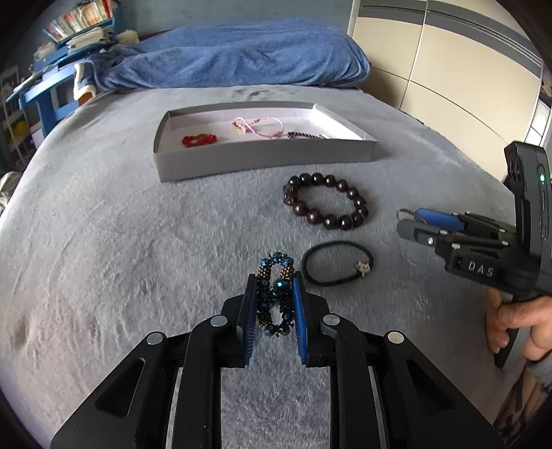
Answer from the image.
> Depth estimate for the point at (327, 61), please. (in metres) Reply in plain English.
The point at (327, 61) has a depth from the camera of 0.708 m.
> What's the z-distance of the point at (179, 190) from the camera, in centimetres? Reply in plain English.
Looking through the camera, the point at (179, 190) is about 20.1 cm away.
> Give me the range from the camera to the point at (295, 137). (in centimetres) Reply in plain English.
The camera sees the point at (295, 137) at a depth of 31.2 cm.
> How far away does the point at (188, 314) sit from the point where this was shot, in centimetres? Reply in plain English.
The point at (188, 314) lies at roughly 12.2 cm from the camera.
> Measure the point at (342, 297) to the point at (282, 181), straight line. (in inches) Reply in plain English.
distance from the point at (342, 297) to the point at (282, 181) is roughly 5.4 in
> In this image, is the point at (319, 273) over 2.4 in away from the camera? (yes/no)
Yes.
